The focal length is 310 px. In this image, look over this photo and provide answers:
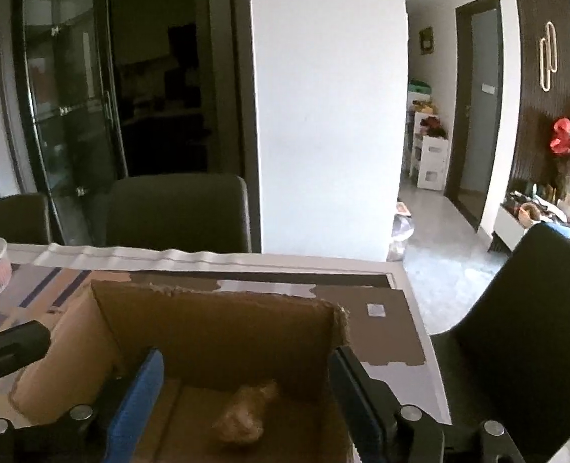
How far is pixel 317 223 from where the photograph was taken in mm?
1392

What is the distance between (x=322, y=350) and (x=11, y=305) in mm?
586

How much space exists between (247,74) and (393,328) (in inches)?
42.27

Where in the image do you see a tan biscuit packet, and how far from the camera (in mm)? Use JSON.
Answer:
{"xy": [244, 416], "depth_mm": 247}

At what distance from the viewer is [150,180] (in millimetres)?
707

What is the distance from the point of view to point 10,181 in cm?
141.9

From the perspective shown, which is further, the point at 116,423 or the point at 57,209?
the point at 57,209

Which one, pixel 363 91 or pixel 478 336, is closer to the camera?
pixel 478 336

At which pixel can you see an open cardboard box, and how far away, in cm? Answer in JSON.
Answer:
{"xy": [211, 338], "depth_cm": 26.4}

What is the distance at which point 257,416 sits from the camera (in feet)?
0.839

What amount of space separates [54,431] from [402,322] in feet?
1.481

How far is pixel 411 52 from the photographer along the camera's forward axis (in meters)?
3.695

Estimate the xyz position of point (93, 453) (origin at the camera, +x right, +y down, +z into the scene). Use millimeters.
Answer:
(-45, 53, 50)

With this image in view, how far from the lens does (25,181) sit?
1454 millimetres

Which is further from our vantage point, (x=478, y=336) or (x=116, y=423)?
(x=478, y=336)

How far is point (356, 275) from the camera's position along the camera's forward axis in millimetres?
536

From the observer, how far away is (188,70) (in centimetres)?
134.7

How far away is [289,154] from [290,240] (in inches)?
15.91

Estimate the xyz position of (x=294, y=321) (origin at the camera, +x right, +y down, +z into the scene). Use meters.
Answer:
(0.008, 0.073, 0.245)
